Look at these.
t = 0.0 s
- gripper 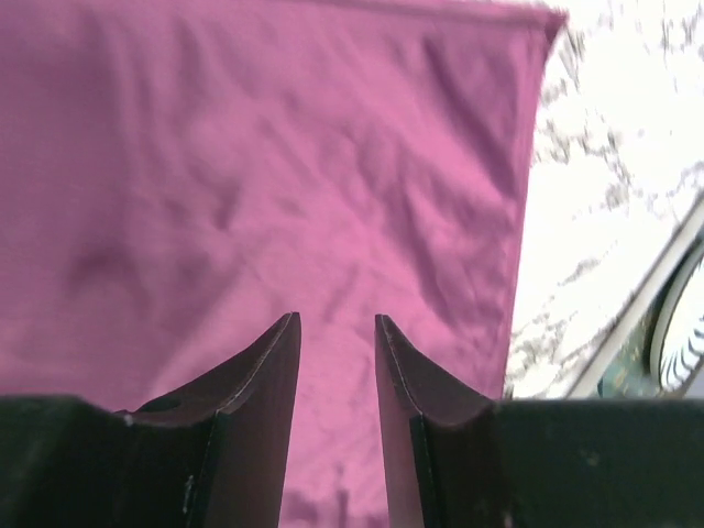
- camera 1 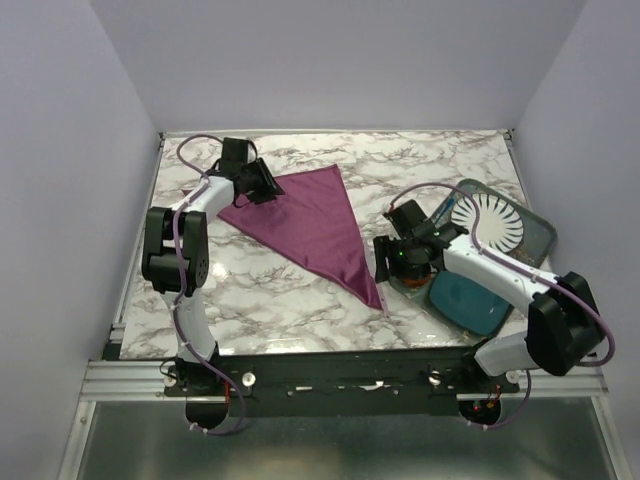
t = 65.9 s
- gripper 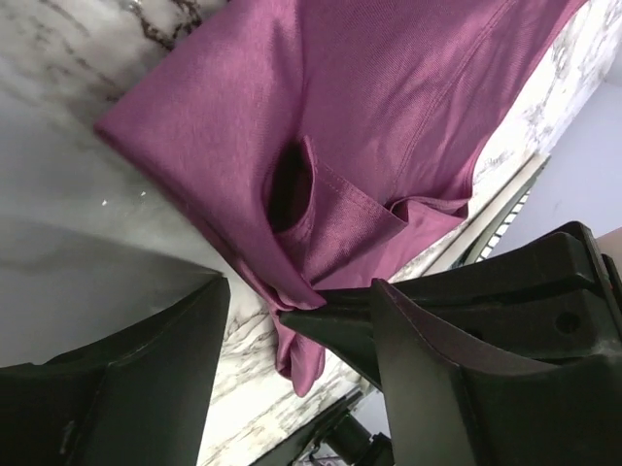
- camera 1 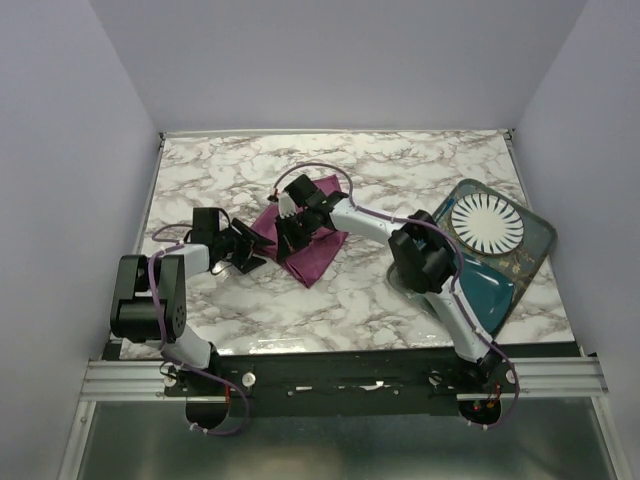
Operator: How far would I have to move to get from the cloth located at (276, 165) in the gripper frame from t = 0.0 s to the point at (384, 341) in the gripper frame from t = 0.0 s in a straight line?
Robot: About 0.104 meters.
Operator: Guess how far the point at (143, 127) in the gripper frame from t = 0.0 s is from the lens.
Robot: About 0.153 meters.
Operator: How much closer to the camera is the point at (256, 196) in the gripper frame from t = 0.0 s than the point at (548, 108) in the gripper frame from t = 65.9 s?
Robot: 0.282 meters.
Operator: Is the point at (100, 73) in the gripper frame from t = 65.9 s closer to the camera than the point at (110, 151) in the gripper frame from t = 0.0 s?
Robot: Yes.
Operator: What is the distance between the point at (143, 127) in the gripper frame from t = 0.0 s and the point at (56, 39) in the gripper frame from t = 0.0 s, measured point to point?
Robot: About 0.034 meters.
